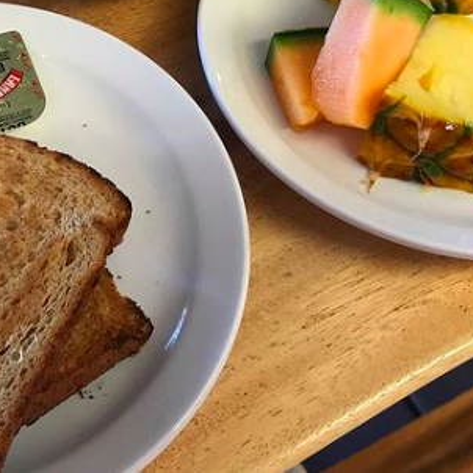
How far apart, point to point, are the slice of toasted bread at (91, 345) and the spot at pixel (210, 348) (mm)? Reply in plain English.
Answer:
Roughly 38 millimetres.
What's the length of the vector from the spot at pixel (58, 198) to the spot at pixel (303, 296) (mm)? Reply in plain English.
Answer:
About 94 millimetres, straight-line.
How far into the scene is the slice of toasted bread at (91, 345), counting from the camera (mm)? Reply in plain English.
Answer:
About 413 millimetres from the camera.
